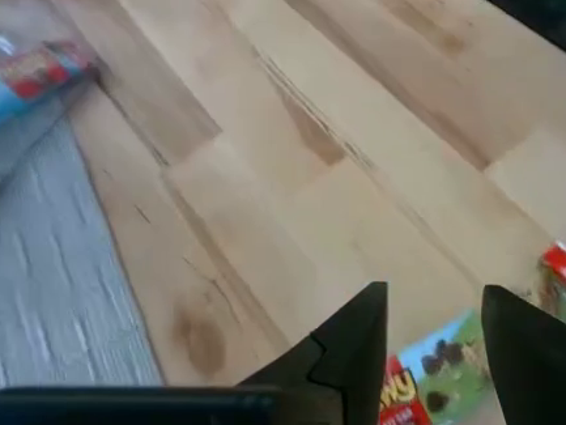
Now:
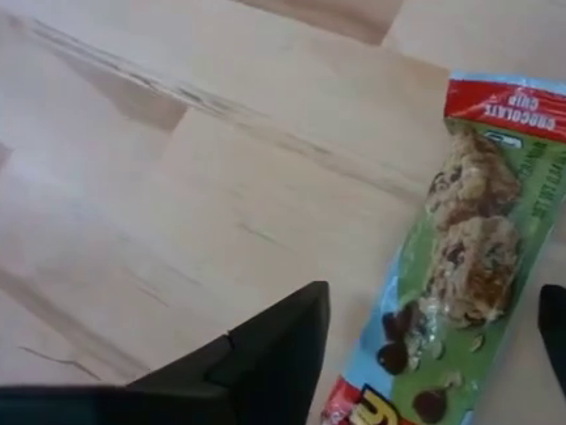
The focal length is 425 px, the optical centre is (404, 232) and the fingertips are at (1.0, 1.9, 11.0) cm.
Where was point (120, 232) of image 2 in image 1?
[271, 214]
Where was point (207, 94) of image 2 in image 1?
[361, 153]
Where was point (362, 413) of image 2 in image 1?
[397, 380]
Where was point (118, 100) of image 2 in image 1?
[303, 131]
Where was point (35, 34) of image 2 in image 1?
[267, 68]
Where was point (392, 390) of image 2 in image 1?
[421, 380]
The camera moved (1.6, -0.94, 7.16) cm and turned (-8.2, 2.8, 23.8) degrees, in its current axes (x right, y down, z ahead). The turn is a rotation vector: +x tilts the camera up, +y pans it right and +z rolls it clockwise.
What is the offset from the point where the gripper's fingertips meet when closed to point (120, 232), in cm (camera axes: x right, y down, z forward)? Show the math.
Same point in image 1: (271, 214)
Lens distortion: small
Corrected for the turn = (271, 214) rotated by (8.2, -2.8, -23.8) degrees = (239, 215)
Disparity in x = 239 - 120 = 119 px
Pixels from centre = 239 - 404 = -165 px
Depth = (focal length · move right - pixels from centre · move ahead) / disparity = (425 · 1.6 - (-165) · 7.16) / 119 = (680 - (-1181.4)) / 119 = 1861.4 / 119 = 15.6 cm
Right of the camera = (x - centre x) · depth / focal length = (120 - 404) · 15.6 / 425 = -10.4 cm
Down from the camera = (y - centre y) · depth / focal length = (232 - 232) · 15.6 / 425 = 0.0 cm
Offset = (right, down, depth) - fingertips = (-10.4, 0.0, 15.6) - (1.0, 1.9, 11.0) = (-11.4, -1.9, 4.6) cm
If I closed now, would that point be between the fingertips? no
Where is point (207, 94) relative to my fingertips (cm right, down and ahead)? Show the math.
Same point in image 1: (361, 153)
Lens distortion: small
Corrected for the turn = (361, 153) rotated by (8.2, -2.8, -23.8) degrees = (296, 119)
Disparity in x = 296 - 207 = 89 px
Pixels from centre = 296 - 404 = -108 px
Depth = (focal length · move right - pixels from centre · move ahead) / disparity = (425 · 1.6 - (-108) · 7.16) / 89 = (680 - (-773.28)) / 89 = 1453.28 / 89 = 16.3 cm
Right of the camera = (x - centre x) · depth / focal length = (207 - 404) · 16.3 / 425 = -7.6 cm
Down from the camera = (y - centre y) · depth / focal length = (94 - 232) · 16.3 / 425 = -5.3 cm
Offset = (right, down, depth) - fingertips = (-7.6, -5.3, 16.3) - (1.0, 1.9, 11.0) = (-8.6, -7.2, 5.3) cm
If I closed now, would that point be between the fingertips? no
